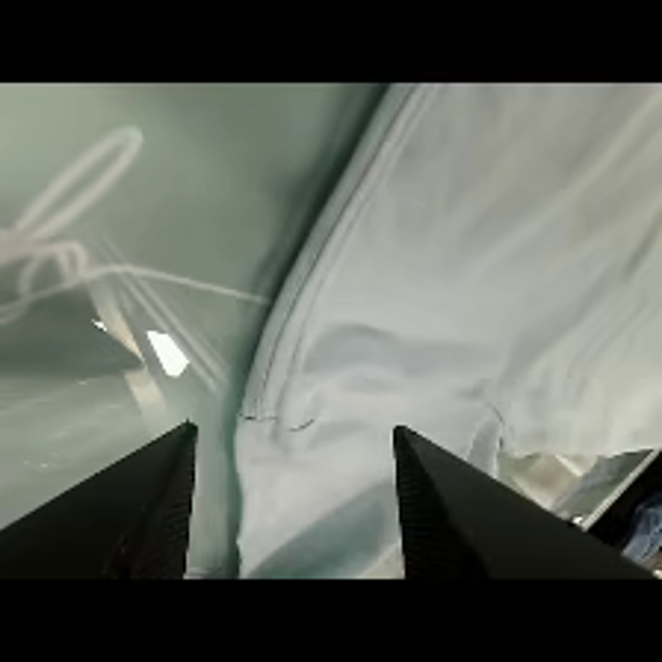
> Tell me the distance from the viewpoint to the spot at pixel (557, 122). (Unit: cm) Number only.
23.2
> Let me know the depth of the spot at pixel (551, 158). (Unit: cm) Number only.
24.4
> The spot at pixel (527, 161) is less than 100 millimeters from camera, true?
No
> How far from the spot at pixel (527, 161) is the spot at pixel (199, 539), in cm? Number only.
17.3
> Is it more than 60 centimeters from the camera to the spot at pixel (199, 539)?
No
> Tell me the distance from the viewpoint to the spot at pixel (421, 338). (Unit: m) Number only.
0.265
